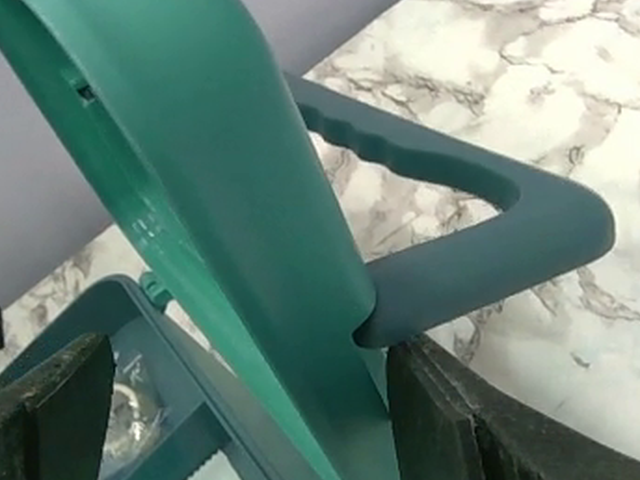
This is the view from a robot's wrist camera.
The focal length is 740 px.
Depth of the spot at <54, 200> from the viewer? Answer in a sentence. Looking through the camera, the spot at <54, 200> is about 24.3 in away.
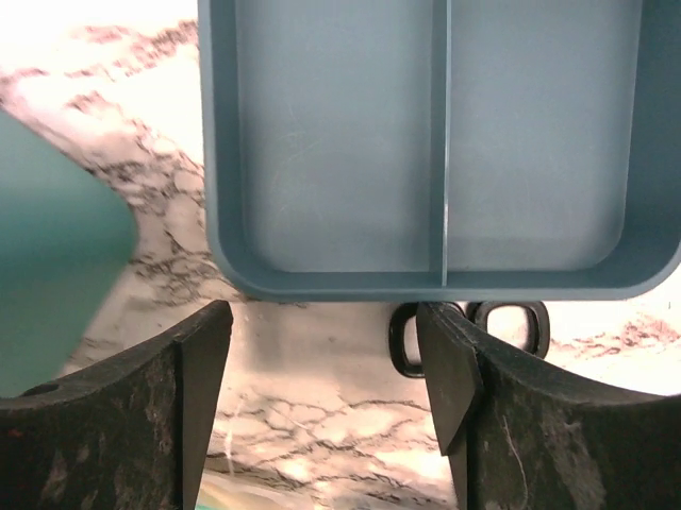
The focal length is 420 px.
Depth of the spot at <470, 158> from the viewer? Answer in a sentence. Looking through the camera, the spot at <470, 158> is about 6.2 in away.
